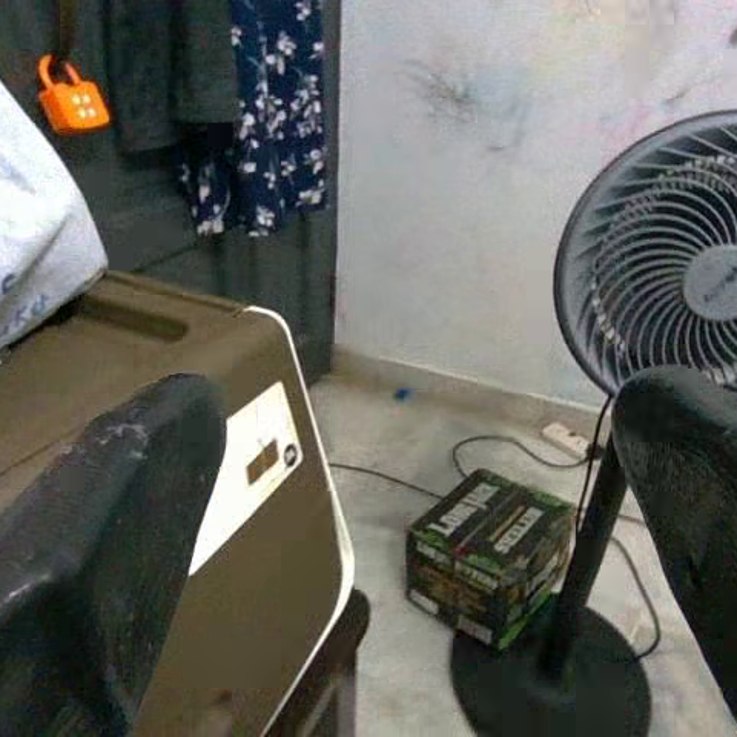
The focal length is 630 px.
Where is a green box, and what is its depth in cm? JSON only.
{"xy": [490, 558], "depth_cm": 89.8}
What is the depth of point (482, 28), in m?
1.137
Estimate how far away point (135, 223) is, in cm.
84.7
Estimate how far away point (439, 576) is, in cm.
92.9
